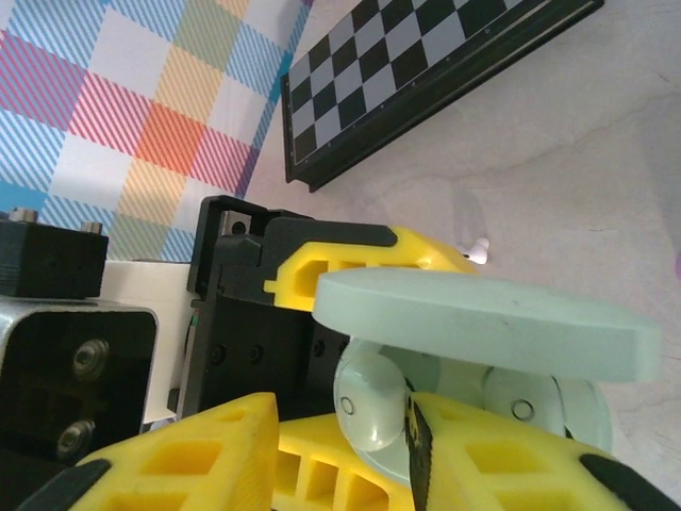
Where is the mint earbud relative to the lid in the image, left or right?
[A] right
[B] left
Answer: [B] left
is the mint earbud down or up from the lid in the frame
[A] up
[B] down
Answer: [B] down
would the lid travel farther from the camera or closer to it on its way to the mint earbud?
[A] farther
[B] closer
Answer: [A] farther
